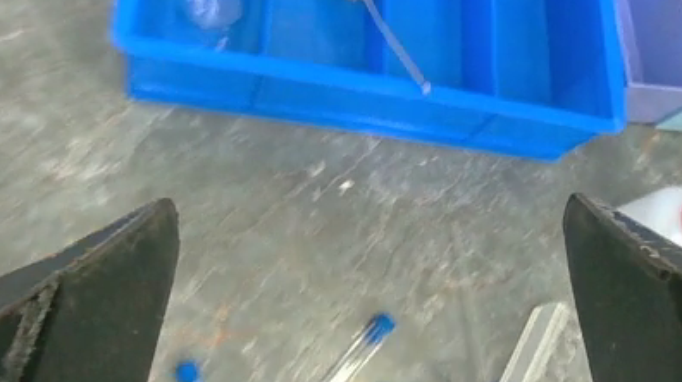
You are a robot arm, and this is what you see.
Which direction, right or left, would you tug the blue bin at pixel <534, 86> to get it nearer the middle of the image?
left
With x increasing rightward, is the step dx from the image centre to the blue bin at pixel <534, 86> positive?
yes
